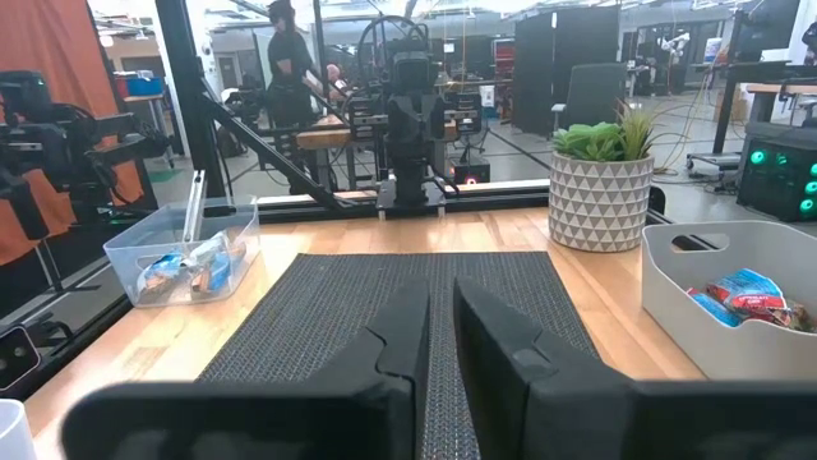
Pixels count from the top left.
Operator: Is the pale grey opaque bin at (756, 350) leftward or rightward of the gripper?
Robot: Right.
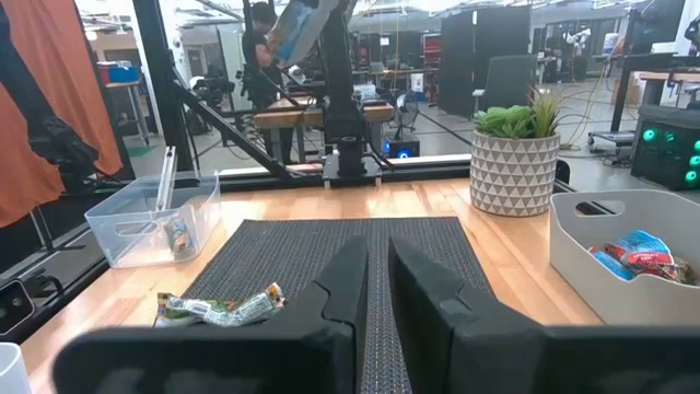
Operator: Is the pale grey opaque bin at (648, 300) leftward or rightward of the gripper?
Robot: Right.
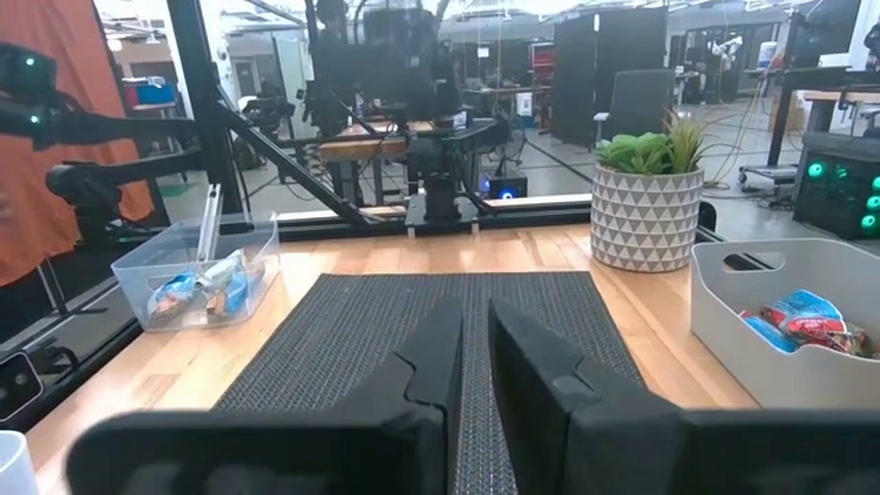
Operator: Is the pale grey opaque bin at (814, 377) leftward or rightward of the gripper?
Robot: Right.
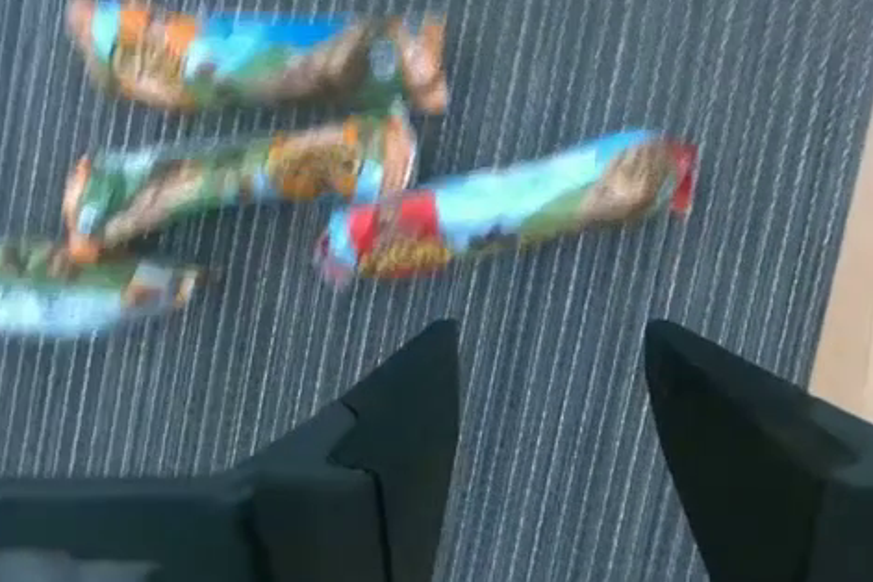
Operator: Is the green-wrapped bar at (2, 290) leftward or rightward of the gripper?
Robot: Left.
